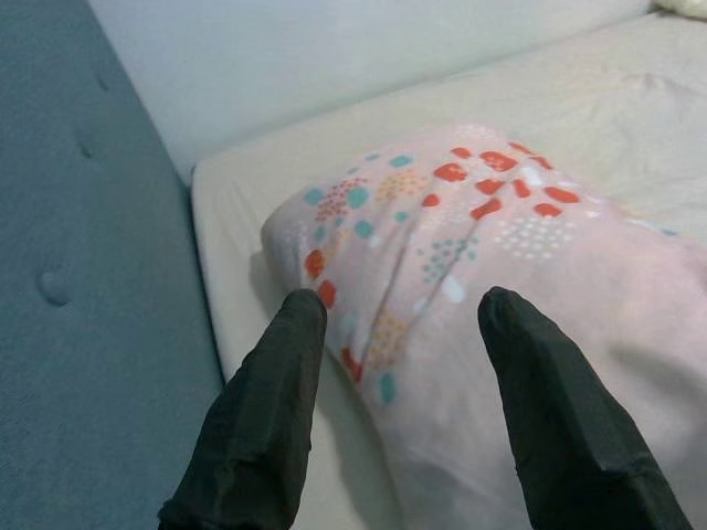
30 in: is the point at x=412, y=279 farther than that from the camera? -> no
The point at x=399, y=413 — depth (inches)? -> 14.0 in
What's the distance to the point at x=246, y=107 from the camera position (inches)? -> 34.8 in
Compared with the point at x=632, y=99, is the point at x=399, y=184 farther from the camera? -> no
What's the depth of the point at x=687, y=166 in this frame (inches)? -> 25.8 in
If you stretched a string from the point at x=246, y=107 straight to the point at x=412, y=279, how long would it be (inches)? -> 25.2 in
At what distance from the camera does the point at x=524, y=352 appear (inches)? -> 3.3 in
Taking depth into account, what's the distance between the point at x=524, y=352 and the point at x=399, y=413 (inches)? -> 11.4 in
